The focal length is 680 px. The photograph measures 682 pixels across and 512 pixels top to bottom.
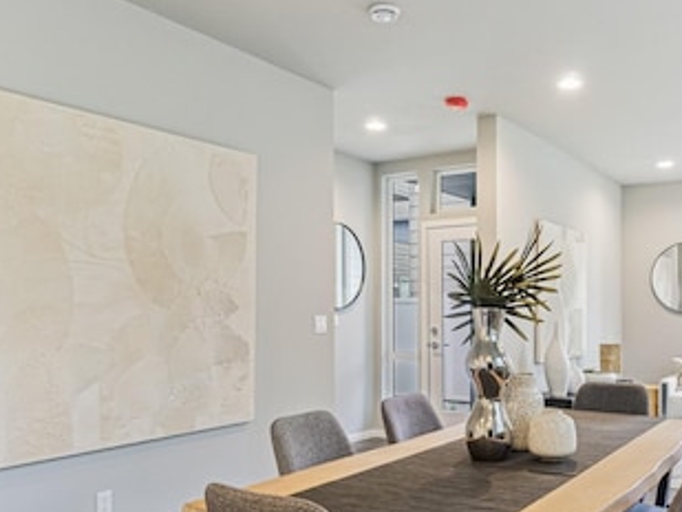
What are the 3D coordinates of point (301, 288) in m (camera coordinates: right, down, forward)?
(-0.22, 0.21, 4.27)

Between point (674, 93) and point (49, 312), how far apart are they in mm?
3967

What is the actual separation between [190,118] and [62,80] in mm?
655

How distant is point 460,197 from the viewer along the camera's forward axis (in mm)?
6566

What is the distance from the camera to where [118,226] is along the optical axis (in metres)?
3.37

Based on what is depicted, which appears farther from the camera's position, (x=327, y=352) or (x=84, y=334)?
(x=327, y=352)

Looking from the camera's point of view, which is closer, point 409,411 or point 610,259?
point 409,411

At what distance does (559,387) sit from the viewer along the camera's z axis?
215 inches

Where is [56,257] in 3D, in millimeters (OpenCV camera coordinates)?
(-1180, 21, 3142)

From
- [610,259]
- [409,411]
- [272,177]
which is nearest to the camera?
[409,411]

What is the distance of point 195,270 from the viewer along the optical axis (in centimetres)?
366

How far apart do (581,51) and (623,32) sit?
34cm

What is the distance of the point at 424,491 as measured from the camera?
6.04ft

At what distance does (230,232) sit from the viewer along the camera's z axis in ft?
12.6

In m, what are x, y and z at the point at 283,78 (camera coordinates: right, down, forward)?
(-0.31, -1.05, 4.32)

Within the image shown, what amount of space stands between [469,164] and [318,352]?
2.81 metres

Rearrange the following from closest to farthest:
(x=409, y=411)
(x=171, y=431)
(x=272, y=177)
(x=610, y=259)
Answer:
(x=409, y=411), (x=171, y=431), (x=272, y=177), (x=610, y=259)

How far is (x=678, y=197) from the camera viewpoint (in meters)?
7.39

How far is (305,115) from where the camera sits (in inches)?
175

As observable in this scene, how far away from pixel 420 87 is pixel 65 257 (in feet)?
8.07

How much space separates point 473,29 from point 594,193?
3.89 meters

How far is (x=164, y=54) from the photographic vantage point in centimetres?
370
